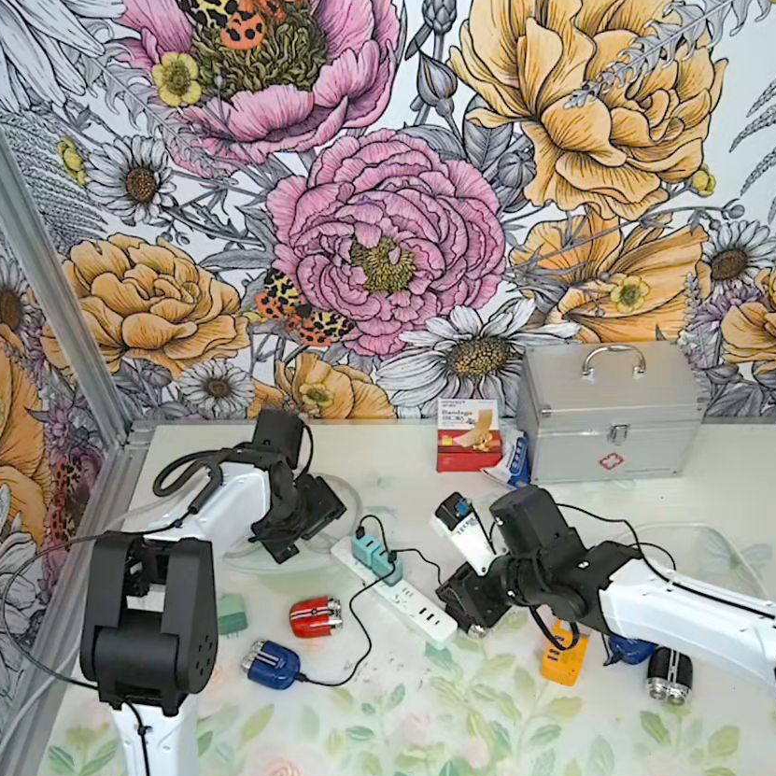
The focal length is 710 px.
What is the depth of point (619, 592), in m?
0.625
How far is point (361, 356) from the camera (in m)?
1.173
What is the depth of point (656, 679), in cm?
91.4
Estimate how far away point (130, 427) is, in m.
1.262
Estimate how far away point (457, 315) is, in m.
1.106
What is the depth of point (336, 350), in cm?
116.2
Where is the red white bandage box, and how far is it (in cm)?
(469, 435), 117.2 cm
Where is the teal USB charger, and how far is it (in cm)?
(368, 552), 98.8 cm
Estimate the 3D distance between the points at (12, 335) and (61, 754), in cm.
55.4
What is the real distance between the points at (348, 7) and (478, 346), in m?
0.503
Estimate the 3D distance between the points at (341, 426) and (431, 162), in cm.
48.4
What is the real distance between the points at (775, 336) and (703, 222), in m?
0.266
